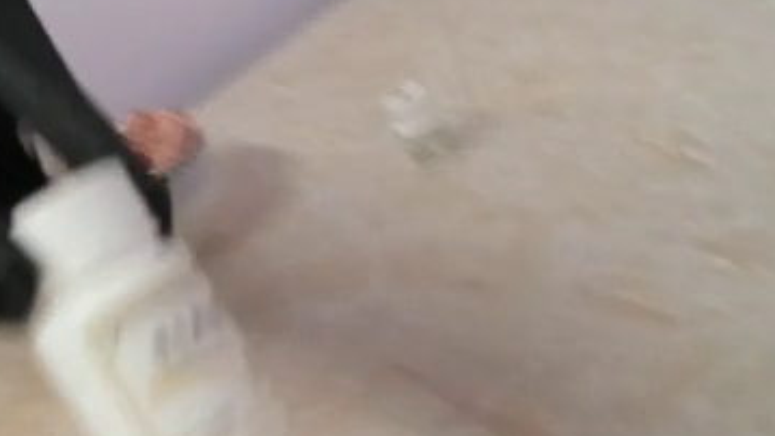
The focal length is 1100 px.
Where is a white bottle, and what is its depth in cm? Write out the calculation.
Location: (139, 344)
Edge pixels: (55, 386), (211, 290)
Size in pixels = sqrt((211 - 55)**2 + (386 - 290)**2) = 183 px
Physical size ~ 3.3 cm
Distance from the camera = focal length * physical size / size in pixels = 1100 * 3.3 / 183 = 19.8 cm
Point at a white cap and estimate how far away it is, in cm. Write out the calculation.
Location: (89, 219)
Edge pixels: (21, 249), (138, 194)
Size in pixels = sqrt((138 - 21)**2 + (249 - 194)**2) = 129 px
Physical size ~ 2.3 cm
Distance from the camera = focal length * physical size / size in pixels = 1100 * 2.3 / 129 = 19.6 cm
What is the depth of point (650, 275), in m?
0.505
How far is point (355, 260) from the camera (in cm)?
62.6
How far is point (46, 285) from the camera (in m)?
0.191
